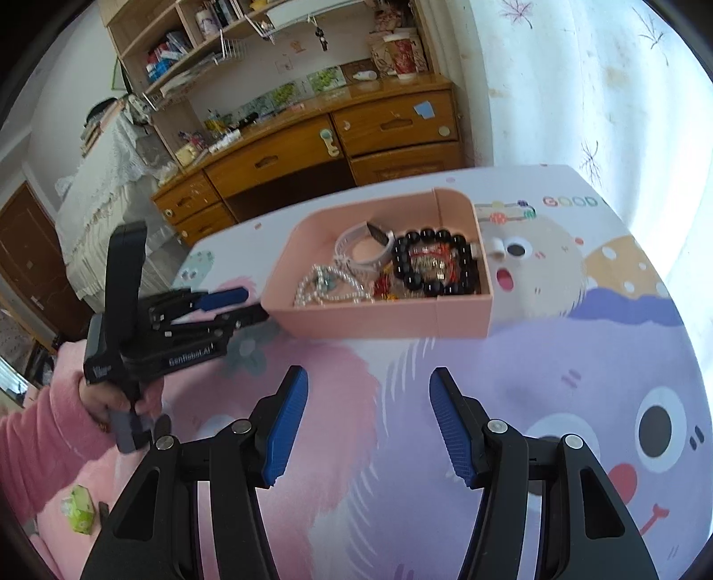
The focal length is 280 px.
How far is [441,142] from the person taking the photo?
2.204ft

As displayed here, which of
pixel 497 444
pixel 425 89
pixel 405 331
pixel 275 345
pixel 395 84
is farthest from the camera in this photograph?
pixel 395 84

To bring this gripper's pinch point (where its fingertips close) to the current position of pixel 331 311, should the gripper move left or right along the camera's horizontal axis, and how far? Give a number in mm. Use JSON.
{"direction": "left", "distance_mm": 27}

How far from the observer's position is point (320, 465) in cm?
17.0

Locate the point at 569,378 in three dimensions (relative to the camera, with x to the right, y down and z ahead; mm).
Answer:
(144, 51, 153)

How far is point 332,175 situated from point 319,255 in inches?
25.88

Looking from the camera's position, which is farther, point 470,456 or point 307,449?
point 307,449

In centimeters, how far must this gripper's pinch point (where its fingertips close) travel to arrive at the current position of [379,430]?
6.8

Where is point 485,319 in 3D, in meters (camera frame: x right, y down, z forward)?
(0.079, 0.008, 0.172)

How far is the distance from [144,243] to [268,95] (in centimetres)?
131.4

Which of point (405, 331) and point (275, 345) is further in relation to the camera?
point (275, 345)

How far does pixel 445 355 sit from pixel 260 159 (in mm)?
847

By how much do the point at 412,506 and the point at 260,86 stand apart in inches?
59.26

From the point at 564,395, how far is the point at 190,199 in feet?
3.92

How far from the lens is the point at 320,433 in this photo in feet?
0.61

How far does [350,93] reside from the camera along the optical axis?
677mm

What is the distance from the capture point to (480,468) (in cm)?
6.3

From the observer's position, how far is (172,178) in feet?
2.66

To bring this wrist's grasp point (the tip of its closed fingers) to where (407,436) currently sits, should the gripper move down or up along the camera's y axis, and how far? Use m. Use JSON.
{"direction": "down", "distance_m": 0.050}

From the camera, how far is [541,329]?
0.595 feet

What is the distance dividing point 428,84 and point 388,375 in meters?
0.73

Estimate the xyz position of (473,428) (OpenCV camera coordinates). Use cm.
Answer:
(3.3, 3.8, 7.7)

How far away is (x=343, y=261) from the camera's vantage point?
256mm

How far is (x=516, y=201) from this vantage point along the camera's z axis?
272 mm

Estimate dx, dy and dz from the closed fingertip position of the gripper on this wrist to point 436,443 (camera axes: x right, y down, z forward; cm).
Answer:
(4.3, 5.3, 3.0)

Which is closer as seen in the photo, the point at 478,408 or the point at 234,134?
the point at 478,408

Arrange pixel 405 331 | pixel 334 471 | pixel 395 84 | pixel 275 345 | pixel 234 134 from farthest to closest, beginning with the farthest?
pixel 234 134 > pixel 395 84 > pixel 275 345 > pixel 405 331 > pixel 334 471
